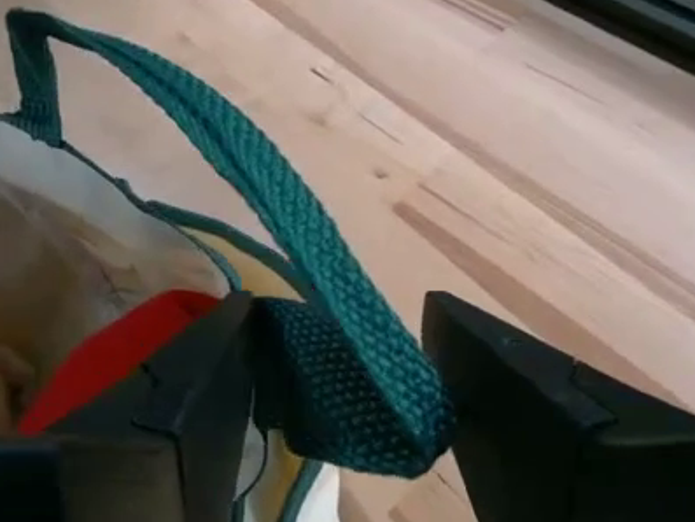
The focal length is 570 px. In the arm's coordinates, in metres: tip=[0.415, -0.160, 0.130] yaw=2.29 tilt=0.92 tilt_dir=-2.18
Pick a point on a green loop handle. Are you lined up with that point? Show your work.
Green loop handle: at (231, 144)
Where the gripper would land if it went straight down: (349, 309)
Error right in the image ≈ -0.013 m
Error up in the image ≈ 0.021 m
Image right, in the arm's axes = (cos(yaw), sin(yaw)) = (cos(2.29), sin(2.29)) = (-0.659, 0.752)
Image up, in the arm's axes = (-sin(yaw), cos(yaw)) = (-0.752, -0.659)
Move = error right * image right + error up * image up = -0.013 * (-0.659, 0.752) + 0.021 * (-0.752, -0.659) = (-0.007, -0.024) m
New position = tip + move = (0.415, -0.160) + (-0.007, -0.024) = (0.408, -0.184) m
Distance to move = sqrt((-0.007)^2 + (-0.024)^2) = 0.025 m
Lined up (within 0.02 m)? 0.025 >= 0.02, so no
